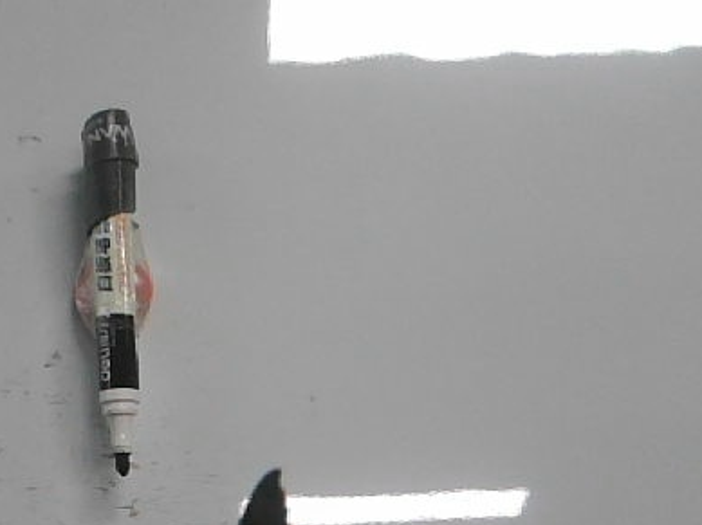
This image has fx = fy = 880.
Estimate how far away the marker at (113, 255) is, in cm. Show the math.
Actual size ~ 13.1 cm
Opposite edges: (113, 109), (113, 457)
Size in pixels = 457 - 109 = 348 px
Distance = focal length * actual size / size in pixels = 880 * 13.1 / 348 = 33.1 cm
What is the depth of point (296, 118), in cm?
37.0
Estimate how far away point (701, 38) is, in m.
0.387
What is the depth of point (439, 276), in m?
0.360
